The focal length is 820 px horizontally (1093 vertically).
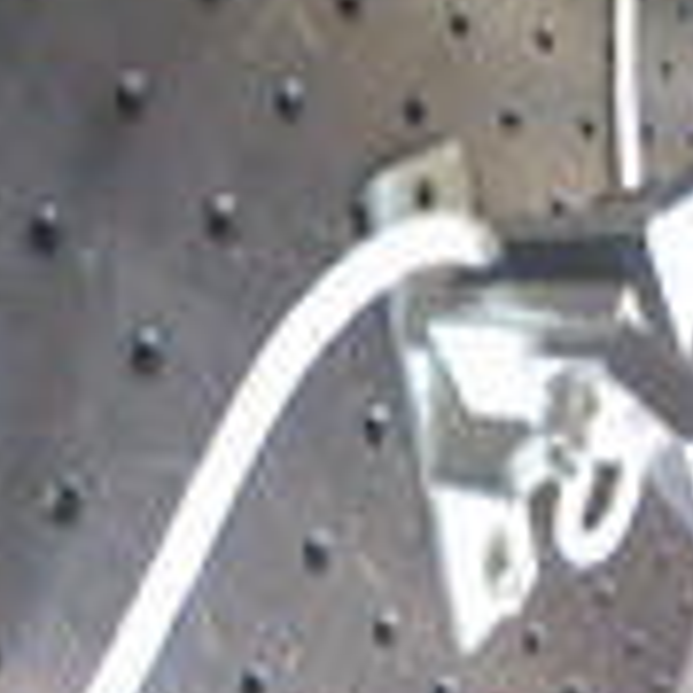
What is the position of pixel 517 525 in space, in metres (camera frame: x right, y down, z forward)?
(0.043, 0.034, 0.201)

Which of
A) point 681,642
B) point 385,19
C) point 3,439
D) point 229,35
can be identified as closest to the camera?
point 3,439

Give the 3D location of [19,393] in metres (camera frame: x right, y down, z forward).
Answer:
(-0.054, 0.006, 0.128)

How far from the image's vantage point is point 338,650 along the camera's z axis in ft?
0.559

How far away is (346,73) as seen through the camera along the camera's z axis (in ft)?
0.563

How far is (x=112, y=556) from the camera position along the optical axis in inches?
5.46

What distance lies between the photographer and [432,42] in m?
0.188

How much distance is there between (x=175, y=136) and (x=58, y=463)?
0.050 meters

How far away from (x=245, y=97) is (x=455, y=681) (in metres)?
0.115

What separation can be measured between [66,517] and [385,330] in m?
0.076

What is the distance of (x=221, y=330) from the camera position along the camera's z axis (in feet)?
0.501

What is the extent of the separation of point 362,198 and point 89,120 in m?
0.062

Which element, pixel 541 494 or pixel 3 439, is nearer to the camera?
pixel 3 439

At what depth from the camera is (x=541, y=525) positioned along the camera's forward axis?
213 mm

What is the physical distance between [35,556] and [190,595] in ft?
0.102

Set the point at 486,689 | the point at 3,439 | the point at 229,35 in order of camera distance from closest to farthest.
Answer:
the point at 3,439
the point at 229,35
the point at 486,689

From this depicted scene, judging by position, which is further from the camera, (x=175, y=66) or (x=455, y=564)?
(x=455, y=564)

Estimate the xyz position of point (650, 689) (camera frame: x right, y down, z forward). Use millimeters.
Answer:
(101, 86, 252)

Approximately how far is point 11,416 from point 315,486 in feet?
0.210

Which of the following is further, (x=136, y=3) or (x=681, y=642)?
(x=681, y=642)

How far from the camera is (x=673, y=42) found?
264 millimetres

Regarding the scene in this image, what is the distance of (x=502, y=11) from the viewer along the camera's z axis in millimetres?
204

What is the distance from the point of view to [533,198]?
0.694 ft
